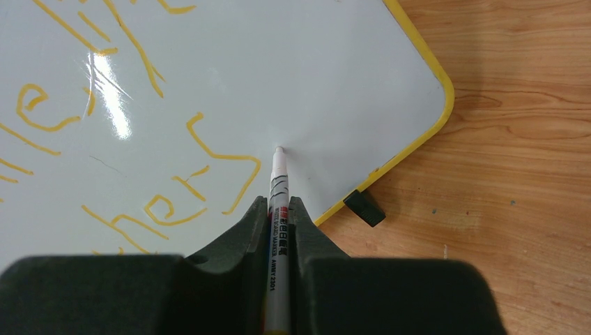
depth of the surface at (115, 195): 20 cm
est. distance the surface at (587, 121) to the surface at (115, 195): 30 cm
sensor-to-surface at (519, 152) distance: 19 cm
